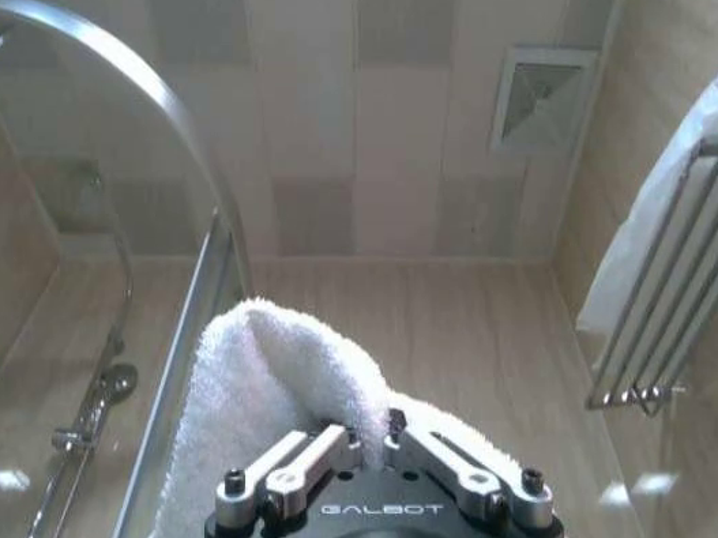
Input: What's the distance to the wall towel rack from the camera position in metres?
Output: 0.88
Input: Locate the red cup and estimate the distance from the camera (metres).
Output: can't see any red cup
